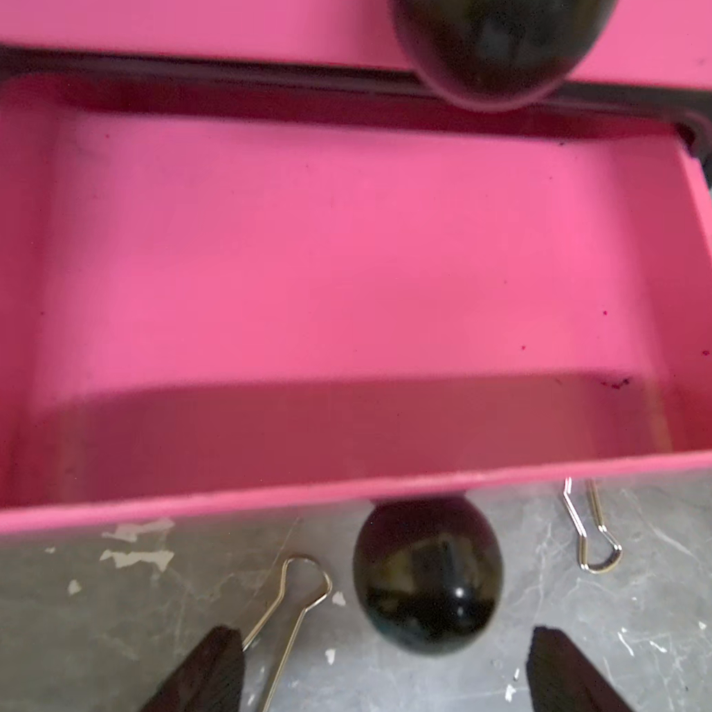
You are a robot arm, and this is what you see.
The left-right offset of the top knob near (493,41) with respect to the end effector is 1.4 cm right.
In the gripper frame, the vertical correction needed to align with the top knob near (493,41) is 9.8 cm up.
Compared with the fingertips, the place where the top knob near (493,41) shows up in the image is higher.
